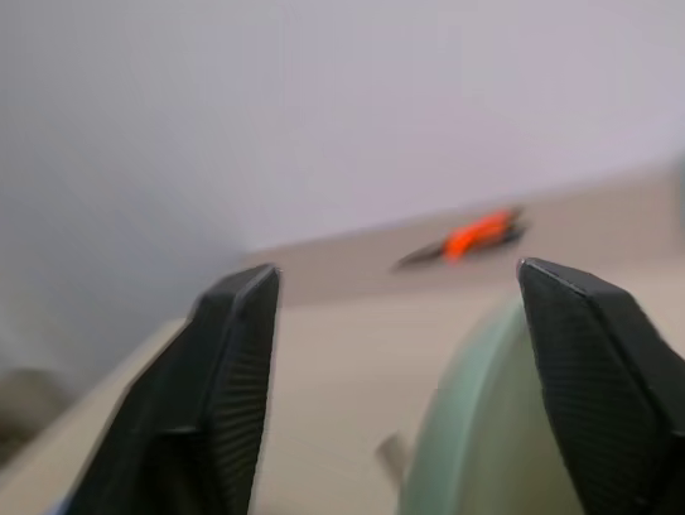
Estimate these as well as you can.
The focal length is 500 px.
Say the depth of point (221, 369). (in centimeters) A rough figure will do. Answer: About 7 centimeters
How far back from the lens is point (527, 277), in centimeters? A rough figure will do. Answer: About 10 centimeters
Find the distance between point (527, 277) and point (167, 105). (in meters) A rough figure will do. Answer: About 0.82 meters
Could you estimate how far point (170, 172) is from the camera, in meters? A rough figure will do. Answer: About 0.88 meters
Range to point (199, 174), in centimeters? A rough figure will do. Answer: About 85 centimeters
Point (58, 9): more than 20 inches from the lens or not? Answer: Yes
